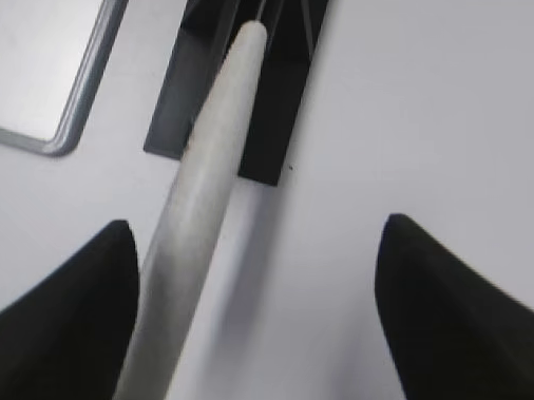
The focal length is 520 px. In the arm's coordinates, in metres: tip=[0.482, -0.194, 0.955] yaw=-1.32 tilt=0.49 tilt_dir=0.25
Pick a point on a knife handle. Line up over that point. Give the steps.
Knife handle: at (195, 235)
Spot straight below the gripper: (255, 216)
Error right in the picture ≈ -0.018 m
Error up in the picture ≈ 0.003 m
Picture right, in the arm's axes = (cos(yaw), sin(yaw)) = (cos(-1.32), sin(-1.32)) = (0.248, -0.969)
Picture up, in the arm's axes = (-sin(yaw), cos(yaw)) = (0.969, 0.248)
Move = error right × picture right + error up × picture up = -0.018 × (0.248, -0.969) + 0.003 × (0.969, 0.248) = (-0.002, 0.018) m
New position = tip + move = (0.482, -0.194) + (-0.002, 0.018) = (0.480, -0.176) m
Length of the move = √((-0.002)² + 0.018²) = 0.018 m
Lined up already (within 0.02 m)? 0.018 < 0.02, so yes
